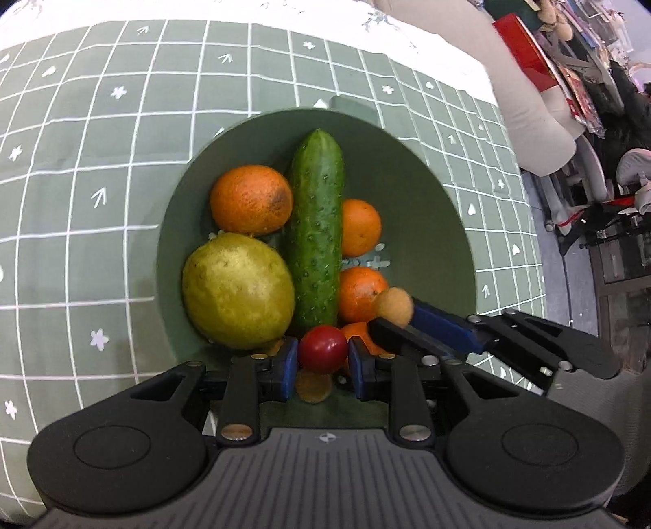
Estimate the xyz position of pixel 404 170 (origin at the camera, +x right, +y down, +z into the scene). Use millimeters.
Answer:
(54, -71, 199)

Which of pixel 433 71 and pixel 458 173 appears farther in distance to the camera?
pixel 433 71

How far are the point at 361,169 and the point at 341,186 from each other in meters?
0.032

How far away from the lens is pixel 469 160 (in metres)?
0.354

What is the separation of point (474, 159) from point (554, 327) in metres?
0.294

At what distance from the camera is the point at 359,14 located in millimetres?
334

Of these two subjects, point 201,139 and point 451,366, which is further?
point 201,139

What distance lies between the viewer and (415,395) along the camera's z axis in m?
0.076

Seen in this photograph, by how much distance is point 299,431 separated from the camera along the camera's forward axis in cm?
6.1

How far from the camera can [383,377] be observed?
101mm

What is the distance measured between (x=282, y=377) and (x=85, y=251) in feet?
0.550

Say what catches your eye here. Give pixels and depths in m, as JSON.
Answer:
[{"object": "cucumber", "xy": [317, 228], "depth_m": 0.177}, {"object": "yellow-green pear", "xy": [238, 290], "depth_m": 0.140}, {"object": "small red tomato", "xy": [322, 349], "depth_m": 0.142}, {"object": "small tan round fruit", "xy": [394, 305], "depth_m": 0.170}, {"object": "green bowl", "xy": [427, 195], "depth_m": 0.204}]

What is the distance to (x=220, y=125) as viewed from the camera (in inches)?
8.49

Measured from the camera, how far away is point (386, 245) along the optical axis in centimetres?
24.8

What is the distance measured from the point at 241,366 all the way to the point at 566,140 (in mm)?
1272

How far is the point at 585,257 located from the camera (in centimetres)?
160.8

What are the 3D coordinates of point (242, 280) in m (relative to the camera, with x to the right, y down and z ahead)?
(-0.040, 0.004, 0.141)

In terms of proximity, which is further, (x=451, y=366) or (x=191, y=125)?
(x=191, y=125)
